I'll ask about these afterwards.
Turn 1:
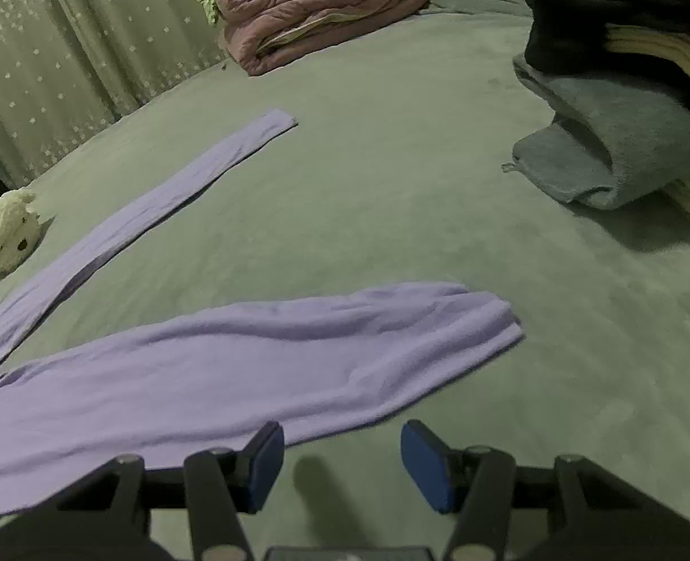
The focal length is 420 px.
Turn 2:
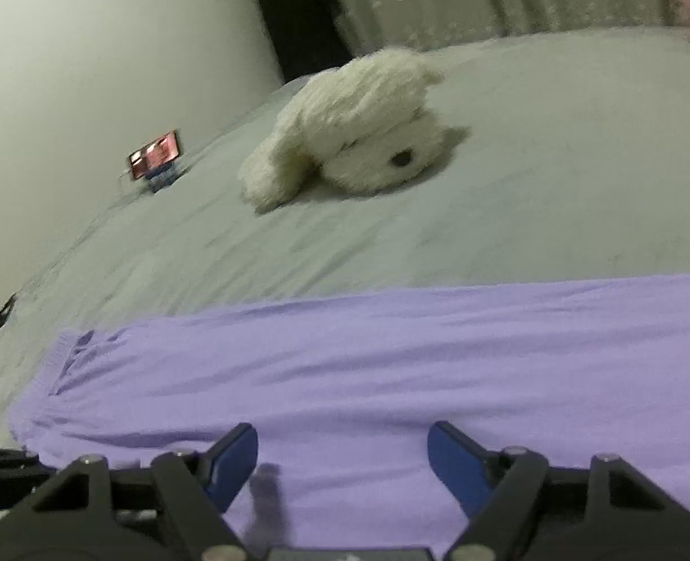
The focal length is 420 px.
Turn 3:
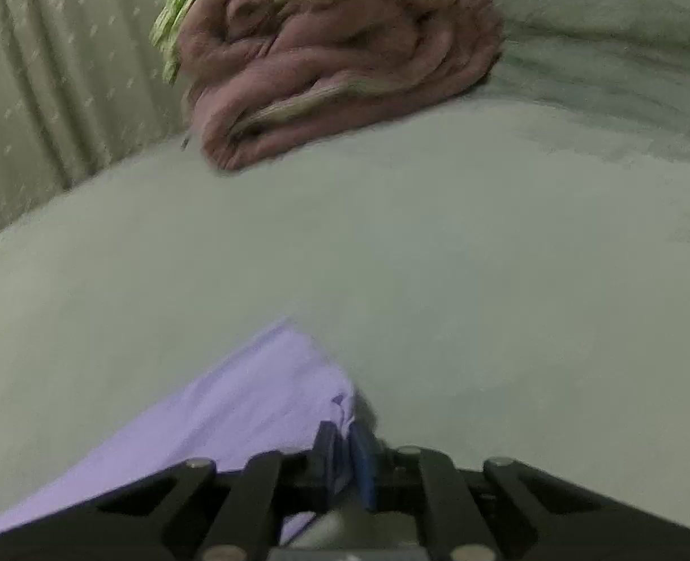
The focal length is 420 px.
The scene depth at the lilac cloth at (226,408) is 17.0 centimetres.
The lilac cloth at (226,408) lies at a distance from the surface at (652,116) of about 50.8 centimetres.
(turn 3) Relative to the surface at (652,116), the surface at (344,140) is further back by 18.7 centimetres.
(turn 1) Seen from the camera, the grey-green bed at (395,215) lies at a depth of 27.4 centimetres.
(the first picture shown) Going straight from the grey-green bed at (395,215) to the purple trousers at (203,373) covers 15.6 centimetres.
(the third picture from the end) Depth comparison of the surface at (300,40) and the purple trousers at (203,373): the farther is the surface at (300,40).
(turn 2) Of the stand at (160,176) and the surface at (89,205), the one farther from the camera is the surface at (89,205).
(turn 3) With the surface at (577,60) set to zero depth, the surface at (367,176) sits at -6.5 centimetres.
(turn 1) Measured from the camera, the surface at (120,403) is 22.6 centimetres away.
